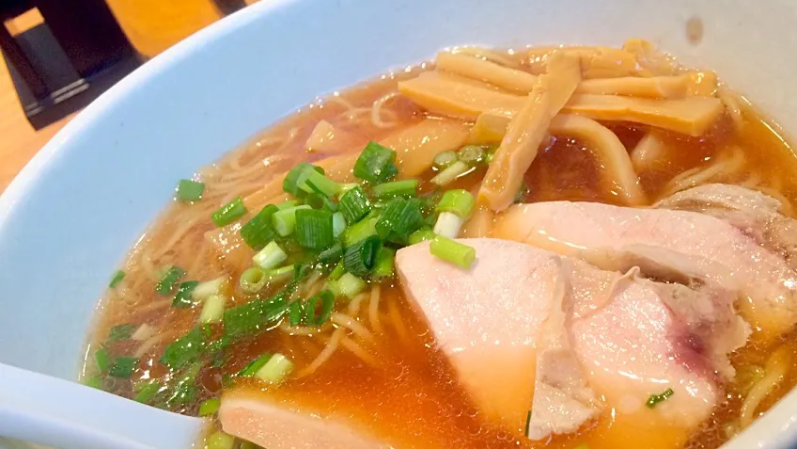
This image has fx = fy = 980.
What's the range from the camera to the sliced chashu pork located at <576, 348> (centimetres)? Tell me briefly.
Roughly 21.9 centimetres from the viewpoint.
